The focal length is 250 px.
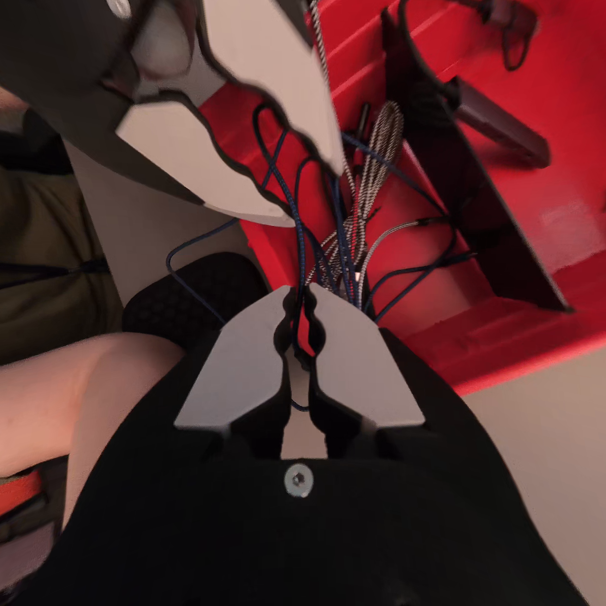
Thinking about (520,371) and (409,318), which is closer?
(520,371)

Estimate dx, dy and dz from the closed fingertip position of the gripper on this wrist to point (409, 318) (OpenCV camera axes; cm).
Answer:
(9.3, 2.1, 7.5)

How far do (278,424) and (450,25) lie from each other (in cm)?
26.9

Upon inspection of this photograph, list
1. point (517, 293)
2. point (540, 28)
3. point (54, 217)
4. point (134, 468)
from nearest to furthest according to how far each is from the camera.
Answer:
point (134, 468) < point (517, 293) < point (540, 28) < point (54, 217)

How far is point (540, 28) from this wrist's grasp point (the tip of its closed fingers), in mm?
270

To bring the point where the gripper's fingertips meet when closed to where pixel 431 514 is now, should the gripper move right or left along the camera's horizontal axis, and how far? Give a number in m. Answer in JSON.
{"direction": "right", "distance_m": 0.024}

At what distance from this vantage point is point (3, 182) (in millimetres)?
314

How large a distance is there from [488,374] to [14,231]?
49.4cm

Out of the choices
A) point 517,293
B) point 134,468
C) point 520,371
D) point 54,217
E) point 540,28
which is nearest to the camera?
point 134,468

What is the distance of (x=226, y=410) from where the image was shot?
0.07 metres

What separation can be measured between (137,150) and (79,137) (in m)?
0.02

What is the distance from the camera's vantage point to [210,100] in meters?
0.15

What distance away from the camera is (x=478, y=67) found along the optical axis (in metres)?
0.20

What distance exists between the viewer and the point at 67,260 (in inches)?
13.60

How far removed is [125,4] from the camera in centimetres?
7.7

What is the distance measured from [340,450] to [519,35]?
1.115ft

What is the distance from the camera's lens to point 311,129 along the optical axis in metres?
0.12

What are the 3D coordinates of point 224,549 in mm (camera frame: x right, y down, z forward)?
(-13, 40, 42)

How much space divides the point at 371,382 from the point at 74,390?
0.822ft

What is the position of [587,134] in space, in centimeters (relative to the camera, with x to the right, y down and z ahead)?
(20.5, -12.1, 18.3)

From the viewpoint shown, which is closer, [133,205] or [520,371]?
[520,371]

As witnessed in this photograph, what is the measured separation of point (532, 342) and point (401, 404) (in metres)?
0.10

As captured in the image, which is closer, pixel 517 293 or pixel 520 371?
pixel 520 371

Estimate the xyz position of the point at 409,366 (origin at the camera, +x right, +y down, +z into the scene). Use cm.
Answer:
(3.4, 2.0, 8.0)

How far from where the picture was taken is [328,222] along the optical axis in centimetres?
23.7

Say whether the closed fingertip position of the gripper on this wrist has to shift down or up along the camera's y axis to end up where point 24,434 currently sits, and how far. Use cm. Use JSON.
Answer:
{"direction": "down", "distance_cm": 11.0}

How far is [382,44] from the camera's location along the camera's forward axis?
0.540 ft
